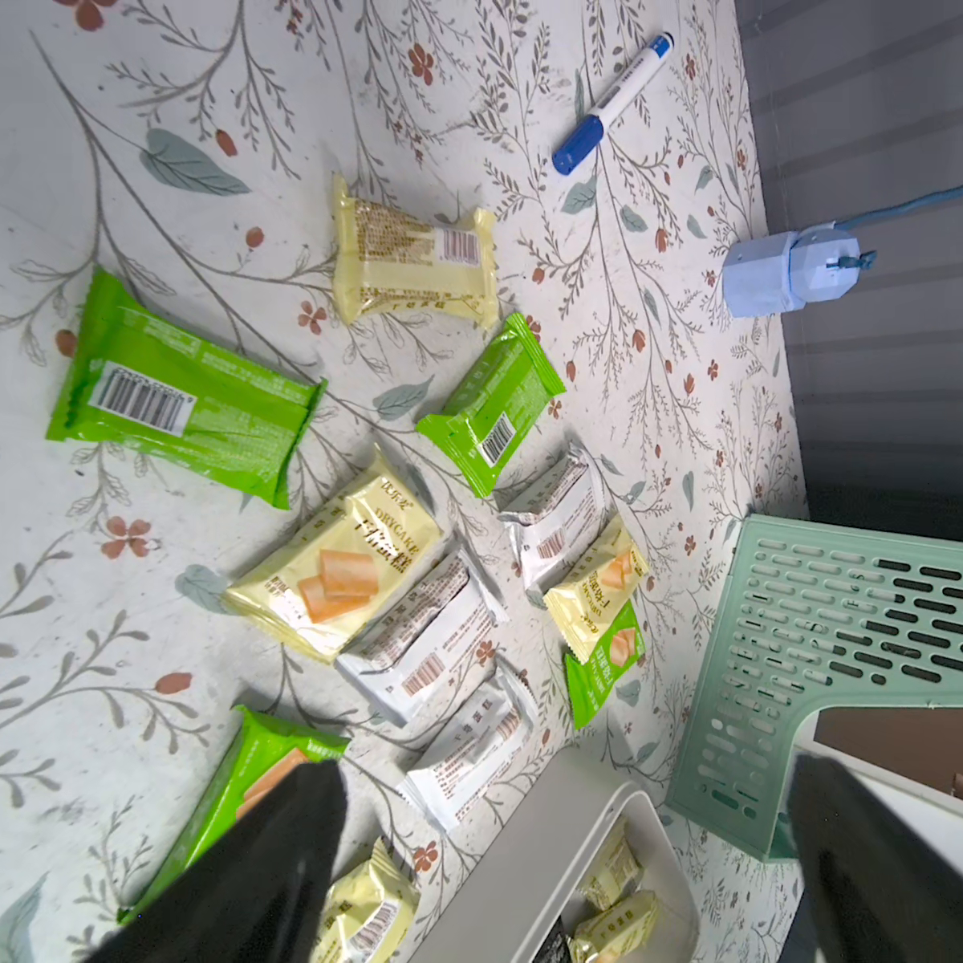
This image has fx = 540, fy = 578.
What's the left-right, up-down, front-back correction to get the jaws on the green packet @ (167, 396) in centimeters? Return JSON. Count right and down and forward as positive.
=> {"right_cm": -13, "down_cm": -3, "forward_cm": 11}
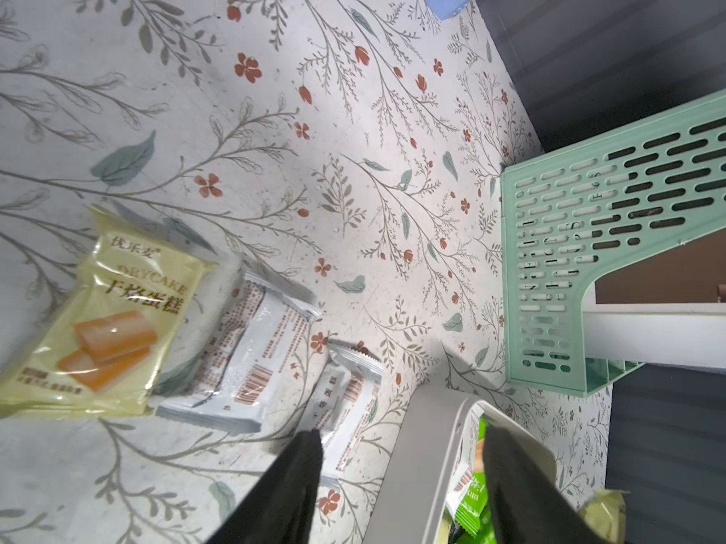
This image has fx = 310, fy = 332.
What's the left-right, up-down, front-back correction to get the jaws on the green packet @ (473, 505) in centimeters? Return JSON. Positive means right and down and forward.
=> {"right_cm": 7, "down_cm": 20, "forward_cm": 9}
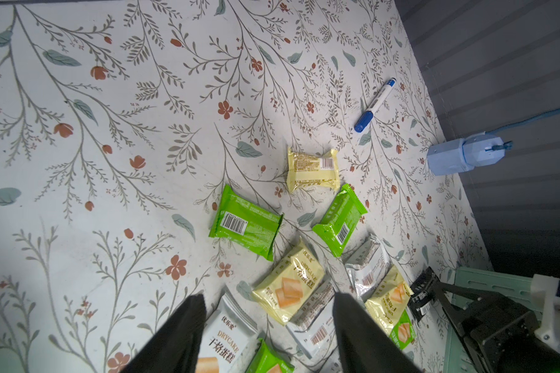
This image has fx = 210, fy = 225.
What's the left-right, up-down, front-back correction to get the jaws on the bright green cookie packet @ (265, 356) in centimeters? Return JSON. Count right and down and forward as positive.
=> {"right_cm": 0, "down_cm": 15, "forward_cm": 6}
